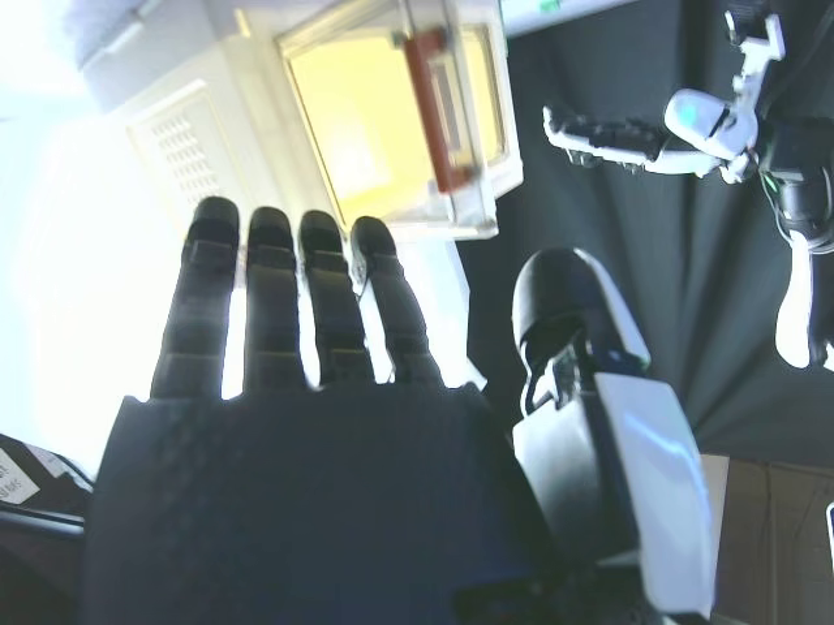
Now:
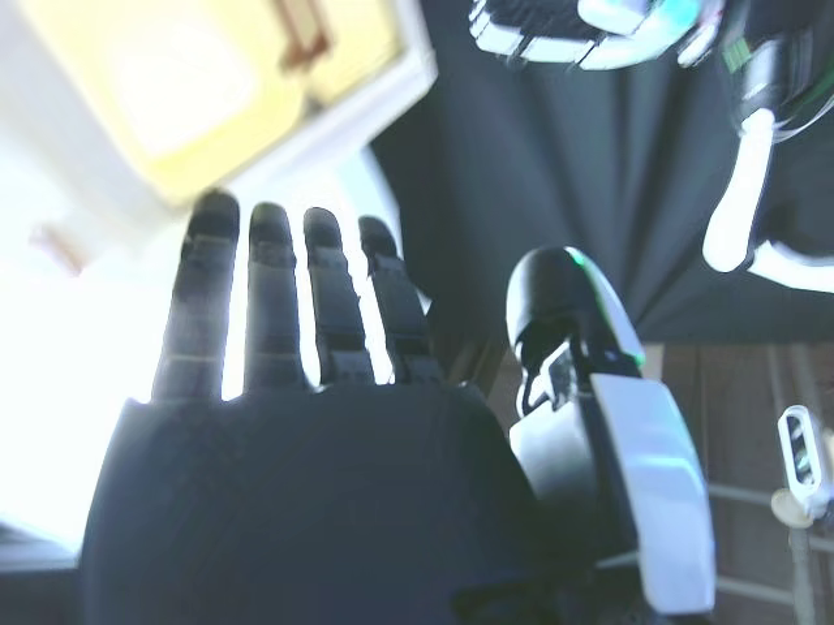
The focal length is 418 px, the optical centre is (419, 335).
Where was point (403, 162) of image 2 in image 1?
[479, 251]
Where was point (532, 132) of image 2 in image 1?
[600, 236]
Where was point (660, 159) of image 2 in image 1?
[721, 271]
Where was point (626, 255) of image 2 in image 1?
[686, 359]
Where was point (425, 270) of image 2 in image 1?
[486, 351]
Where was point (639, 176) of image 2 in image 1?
[700, 284]
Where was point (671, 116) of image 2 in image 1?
[733, 233]
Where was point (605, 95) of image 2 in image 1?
[669, 210]
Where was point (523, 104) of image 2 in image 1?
[593, 212]
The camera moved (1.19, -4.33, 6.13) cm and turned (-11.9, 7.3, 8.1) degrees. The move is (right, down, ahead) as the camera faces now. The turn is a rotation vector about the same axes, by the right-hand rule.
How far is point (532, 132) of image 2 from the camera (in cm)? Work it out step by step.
In image 1: (600, 236)
Lens distortion: small
Corrected for the turn = (600, 236) rotated by (11.9, -7.3, -8.1) degrees = (529, 123)
Parallax in y = 123 - 132 = -9 px, too small to triangulate
Depth by eye ~ 79.1 cm
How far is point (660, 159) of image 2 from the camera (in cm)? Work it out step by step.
In image 1: (721, 271)
Lens distortion: too large to triangulate
Depth by eye ~ 74.9 cm
